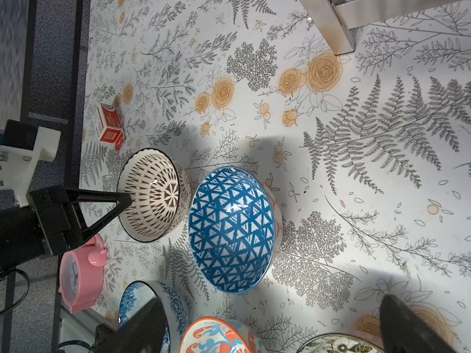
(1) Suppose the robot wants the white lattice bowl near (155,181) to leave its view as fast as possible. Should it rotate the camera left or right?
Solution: right
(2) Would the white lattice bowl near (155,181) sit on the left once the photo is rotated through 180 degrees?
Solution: no
